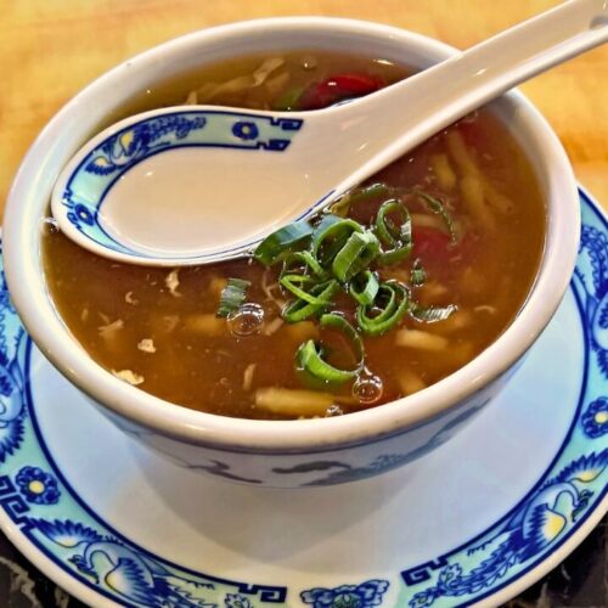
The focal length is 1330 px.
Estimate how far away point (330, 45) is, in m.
0.30
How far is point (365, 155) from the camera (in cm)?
29.0
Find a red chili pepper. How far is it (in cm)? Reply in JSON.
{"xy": [338, 90], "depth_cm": 30.8}
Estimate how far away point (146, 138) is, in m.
0.29
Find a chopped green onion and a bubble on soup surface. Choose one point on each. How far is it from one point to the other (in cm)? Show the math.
Chopped green onion: at (316, 353), depth ≈ 25.6 cm
Bubble on soup surface: at (246, 320), depth ≈ 26.5 cm
Gap in the image plane ≈ 1.5 cm
Depth gap = 26.5 - 25.6 = 0.9 cm
Total distance = √(gap in the image plane² + depth gap²) = √(1.5² + 0.9²) = 1.7 cm
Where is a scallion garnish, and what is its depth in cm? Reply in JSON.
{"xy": [349, 271], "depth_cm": 26.6}
